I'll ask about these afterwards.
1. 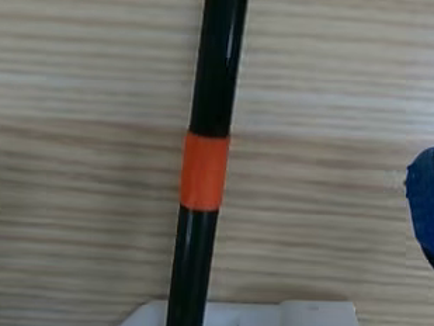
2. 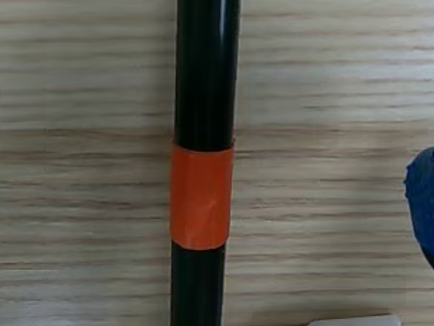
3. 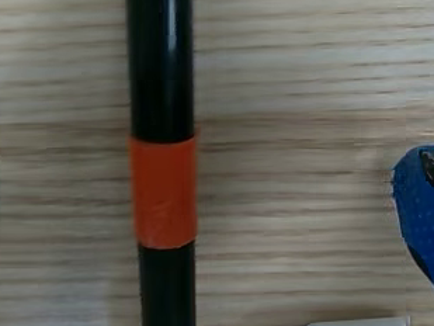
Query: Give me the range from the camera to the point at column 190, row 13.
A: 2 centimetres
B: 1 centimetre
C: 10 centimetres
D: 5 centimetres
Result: C: 10 centimetres
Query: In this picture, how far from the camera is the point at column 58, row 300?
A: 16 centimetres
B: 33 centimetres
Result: A: 16 centimetres
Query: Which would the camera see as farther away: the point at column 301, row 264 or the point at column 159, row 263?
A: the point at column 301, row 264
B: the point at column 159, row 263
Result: A: the point at column 301, row 264
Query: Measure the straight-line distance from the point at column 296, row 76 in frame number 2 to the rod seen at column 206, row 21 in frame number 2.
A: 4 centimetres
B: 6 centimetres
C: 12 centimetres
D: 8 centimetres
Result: A: 4 centimetres
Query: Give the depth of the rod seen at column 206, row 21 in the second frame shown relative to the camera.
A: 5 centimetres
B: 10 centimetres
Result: B: 10 centimetres
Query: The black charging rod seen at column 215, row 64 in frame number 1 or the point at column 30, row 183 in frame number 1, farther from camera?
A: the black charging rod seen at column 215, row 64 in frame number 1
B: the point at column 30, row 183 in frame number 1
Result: B: the point at column 30, row 183 in frame number 1
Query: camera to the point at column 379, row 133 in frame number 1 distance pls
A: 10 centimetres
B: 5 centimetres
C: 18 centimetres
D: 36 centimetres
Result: C: 18 centimetres
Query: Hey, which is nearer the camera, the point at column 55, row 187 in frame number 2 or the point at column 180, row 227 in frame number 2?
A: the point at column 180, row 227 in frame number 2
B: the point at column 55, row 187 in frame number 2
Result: A: the point at column 180, row 227 in frame number 2
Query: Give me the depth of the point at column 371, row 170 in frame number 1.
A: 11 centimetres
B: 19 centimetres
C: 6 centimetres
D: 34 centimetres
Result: B: 19 centimetres
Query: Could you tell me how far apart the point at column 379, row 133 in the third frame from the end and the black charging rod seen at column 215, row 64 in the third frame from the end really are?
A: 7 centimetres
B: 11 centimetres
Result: A: 7 centimetres
